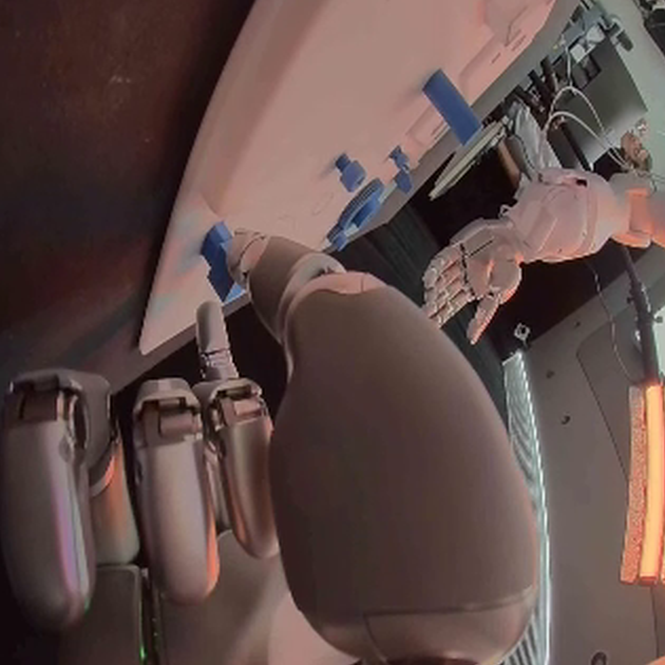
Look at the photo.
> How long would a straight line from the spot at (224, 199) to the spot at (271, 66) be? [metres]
About 0.040 m.
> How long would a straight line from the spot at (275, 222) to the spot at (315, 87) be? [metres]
About 0.105 m.
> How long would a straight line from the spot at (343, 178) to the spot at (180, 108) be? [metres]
About 0.086 m.
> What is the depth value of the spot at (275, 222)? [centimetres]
Roughly 17.9 cm from the viewpoint.
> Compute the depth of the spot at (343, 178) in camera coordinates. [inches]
Depth: 5.5 in.
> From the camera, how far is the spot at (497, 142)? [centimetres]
About 141.7 cm from the camera.
